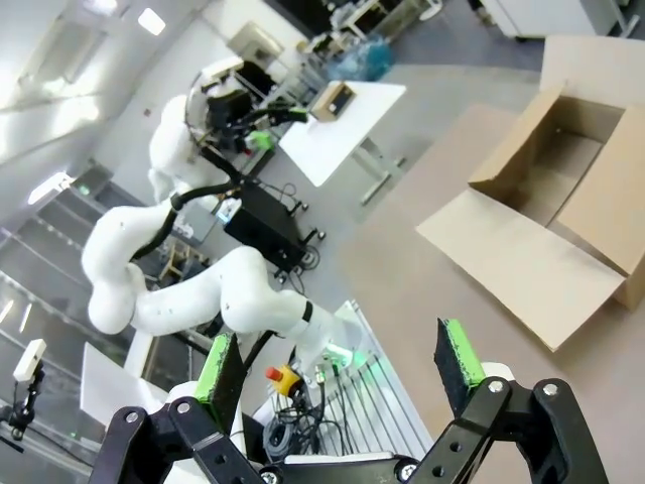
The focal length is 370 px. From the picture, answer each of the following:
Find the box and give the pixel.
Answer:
[564, 193]

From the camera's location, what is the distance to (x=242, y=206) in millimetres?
2499

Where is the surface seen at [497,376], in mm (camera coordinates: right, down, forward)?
(52, 38, 98)

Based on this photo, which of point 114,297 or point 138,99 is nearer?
point 114,297

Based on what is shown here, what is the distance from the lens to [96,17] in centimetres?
202.3

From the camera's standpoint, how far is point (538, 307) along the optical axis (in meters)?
0.386

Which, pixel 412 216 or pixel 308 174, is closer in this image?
pixel 412 216

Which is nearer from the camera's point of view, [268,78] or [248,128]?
[248,128]

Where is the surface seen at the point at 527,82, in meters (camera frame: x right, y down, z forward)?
(1.413, -1.150, 2.091)

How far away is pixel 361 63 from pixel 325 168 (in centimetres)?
289.7

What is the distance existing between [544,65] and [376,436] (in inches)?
33.08

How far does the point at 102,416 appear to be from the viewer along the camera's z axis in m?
0.701

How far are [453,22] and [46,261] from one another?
5261 millimetres

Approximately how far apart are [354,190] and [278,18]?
3707 mm

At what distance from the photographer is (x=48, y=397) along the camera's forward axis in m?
2.298

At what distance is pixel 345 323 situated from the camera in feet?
3.170

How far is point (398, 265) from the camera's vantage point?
2.648ft

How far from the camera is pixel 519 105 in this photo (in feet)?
6.716
